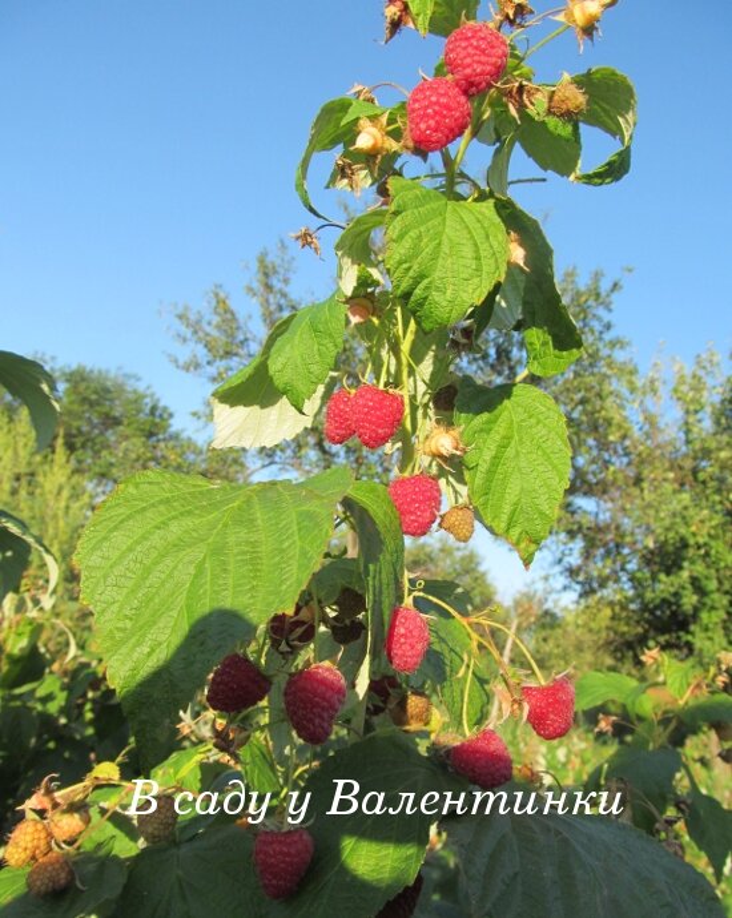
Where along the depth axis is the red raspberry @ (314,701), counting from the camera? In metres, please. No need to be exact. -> Somewhere near 0.38 metres.
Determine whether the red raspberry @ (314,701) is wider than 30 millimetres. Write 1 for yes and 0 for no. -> 0
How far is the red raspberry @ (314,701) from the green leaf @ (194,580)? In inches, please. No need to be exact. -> They're about 3 inches apart.
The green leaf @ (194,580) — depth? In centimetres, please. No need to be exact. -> Depth: 33 centimetres.
